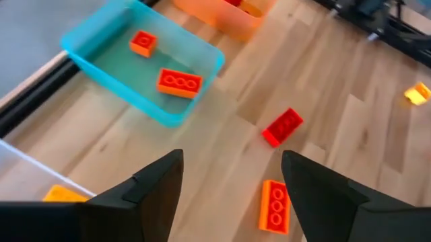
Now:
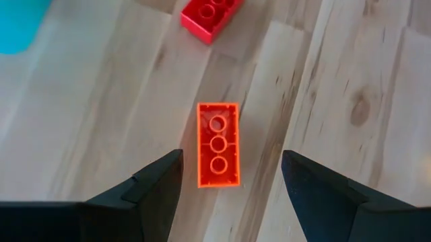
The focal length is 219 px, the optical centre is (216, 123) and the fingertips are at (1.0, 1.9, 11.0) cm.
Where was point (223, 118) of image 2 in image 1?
[281, 191]
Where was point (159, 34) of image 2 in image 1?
[247, 135]
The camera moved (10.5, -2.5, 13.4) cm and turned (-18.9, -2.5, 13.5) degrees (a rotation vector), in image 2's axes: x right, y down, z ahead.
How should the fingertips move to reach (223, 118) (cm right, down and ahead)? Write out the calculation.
Match in image 1: (281, 191)
Lens distortion: small
Without the rotation = (281, 191) rotated by (18.9, 2.5, -13.5) degrees = (295, 100)
Shift in x = 295 - 223 = 72 px
Pixels from centre = 295 - 216 = 79 px
Depth = (focal length * move right - pixels from centre * move ahead) / shift = (219 * 10.5 - 79 * 13.4) / 72 = (2299.5 - 1058.6) / 72 = 1240.9 / 72 = 17.2 cm
Right of the camera = (x - centre x) * depth / focal length = (223 - 216) * 17.2 / 219 = 0.5 cm
Down from the camera = (y - centre y) * depth / focal length = (118 - 123) * 17.2 / 219 = -0.4 cm
Offset = (right, down, depth) - fingertips = (0.5, -0.4, 17.2) - (1.0, 1.9, 11.0) = (-0.5, -2.3, 6.2) cm
Is that point where the fingertips would close? no
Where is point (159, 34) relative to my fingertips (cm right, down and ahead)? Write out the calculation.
Match in image 1: (247, 135)
Lens distortion: small
Without the rotation = (247, 135) rotated by (18.9, 2.5, -13.5) degrees = (252, 52)
Shift in x = 252 - 159 = 93 px
Pixels from centre = 252 - 216 = 36 px
Depth = (focal length * move right - pixels from centre * move ahead) / shift = (219 * 10.5 - 36 * 13.4) / 93 = (2299.5 - 482.4) / 93 = 1817.1 / 93 = 19.5 cm
Right of the camera = (x - centre x) * depth / focal length = (159 - 216) * 19.5 / 219 = -5.1 cm
Down from the camera = (y - centre y) * depth / focal length = (34 - 123) * 19.5 / 219 = -7.9 cm
Offset = (right, down, depth) - fingertips = (-5.1, -7.9, 19.5) - (1.0, 1.9, 11.0) = (-6.1, -9.8, 8.5) cm
Is that point where the fingertips would close? no
